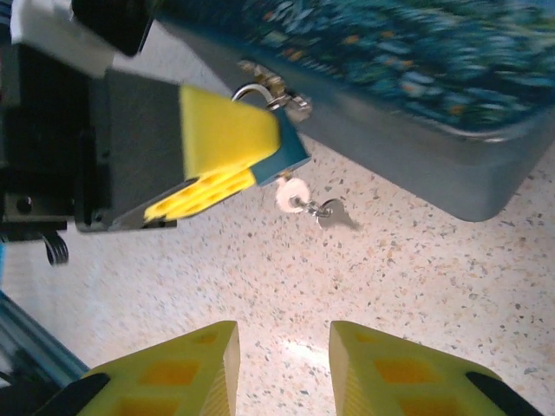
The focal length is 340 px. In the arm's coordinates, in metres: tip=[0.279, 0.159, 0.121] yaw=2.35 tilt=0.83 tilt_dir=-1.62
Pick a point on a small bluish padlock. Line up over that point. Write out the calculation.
Small bluish padlock: pixel (291, 155)
Going straight down, the gripper lands at: (407, 294)
Offset right in the image ≈ -0.017 m
Offset up in the image ≈ 0.061 m
Image right, in the arm's axes = (cos(yaw), sin(yaw)) = (cos(2.35), sin(2.35)) = (-0.703, 0.711)
Image up, in the arm's axes = (-sin(yaw), cos(yaw)) = (-0.711, -0.703)
Move = offset right · image right + offset up · image up = -0.017 · (-0.703, 0.711) + 0.061 · (-0.711, -0.703) = (-0.031, -0.055) m
New position = tip + move = (0.279, 0.159) + (-0.031, -0.055) = (0.248, 0.104) m
Distance to move = √((-0.031)² + (-0.055)²) = 0.063 m
Lined up before moving (within 0.02 m)? 0.063 ≥ 0.02, so no
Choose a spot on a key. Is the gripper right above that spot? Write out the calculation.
Key: pixel (338, 217)
Going straight down, the gripper lands at: (407, 294)
Offset right in the image ≈ -0.038 m
Offset up in the image ≈ 0.044 m
Image right, in the arm's axes = (cos(yaw), sin(yaw)) = (cos(2.35), sin(2.35)) = (-0.703, 0.711)
Image up, in the arm's axes = (-sin(yaw), cos(yaw)) = (-0.711, -0.703)
Move = offset right · image right + offset up · image up = -0.038 · (-0.703, 0.711) + 0.044 · (-0.711, -0.703) = (-0.005, -0.058) m
New position = tip + move = (0.279, 0.159) + (-0.005, -0.058) = (0.274, 0.101) m
Distance to move = √((-0.005)² + (-0.058)²) = 0.058 m
Lined up (within 0.02 m)? 0.058 ≥ 0.02, so no
